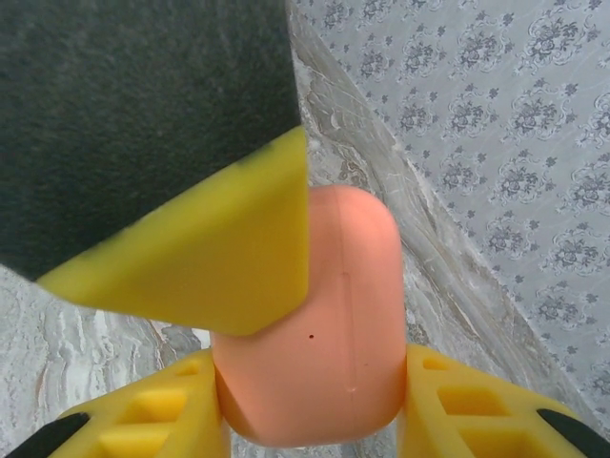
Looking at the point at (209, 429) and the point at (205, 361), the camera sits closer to the point at (209, 429).
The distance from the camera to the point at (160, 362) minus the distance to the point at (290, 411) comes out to 206 millimeters.
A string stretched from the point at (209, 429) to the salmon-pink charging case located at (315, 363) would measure 23 millimeters.
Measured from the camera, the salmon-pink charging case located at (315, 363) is 74 millimeters away.
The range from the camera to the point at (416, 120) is 582 millimeters.
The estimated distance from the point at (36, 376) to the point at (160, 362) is 78 millimeters.
